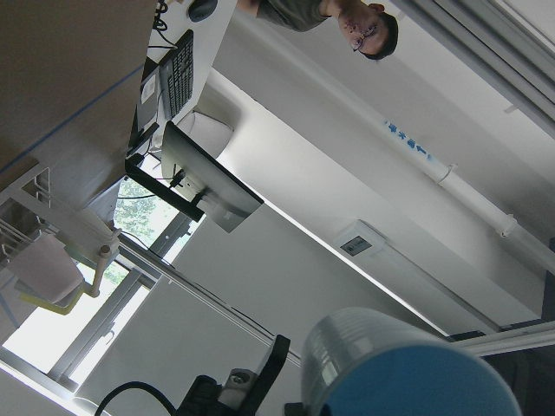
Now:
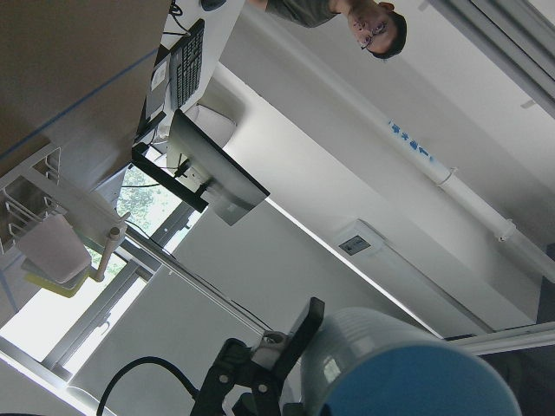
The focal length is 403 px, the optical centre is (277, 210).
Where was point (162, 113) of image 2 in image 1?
[155, 124]
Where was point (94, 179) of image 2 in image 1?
[87, 195]
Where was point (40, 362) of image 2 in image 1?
[46, 374]
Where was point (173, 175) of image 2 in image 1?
[169, 185]
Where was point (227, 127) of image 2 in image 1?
[224, 133]
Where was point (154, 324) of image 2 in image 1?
[158, 332]
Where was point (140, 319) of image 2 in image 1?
[144, 327]
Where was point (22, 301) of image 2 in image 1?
[21, 317]
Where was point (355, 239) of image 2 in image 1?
[356, 240]
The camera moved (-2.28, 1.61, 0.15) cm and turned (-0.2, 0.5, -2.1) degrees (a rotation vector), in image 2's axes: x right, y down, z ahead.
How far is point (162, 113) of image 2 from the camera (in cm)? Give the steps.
Match in image 1: (155, 124)
Lens distortion: small
With the camera's turn undone = (155, 124) rotated by (0.2, -0.5, 2.1) degrees = (154, 118)
Shift in x = 154 - 162 = -8 px, too small to triangulate
Depth by eye ~ 122.9 cm
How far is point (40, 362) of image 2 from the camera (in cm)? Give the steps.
Match in image 1: (46, 374)
Lens distortion: small
With the camera's turn undone = (46, 374) rotated by (0.2, -0.5, 2.1) degrees = (36, 365)
Shift in x = 36 - 40 = -4 px, too small to triangulate
Depth by eye ~ 226.7 cm
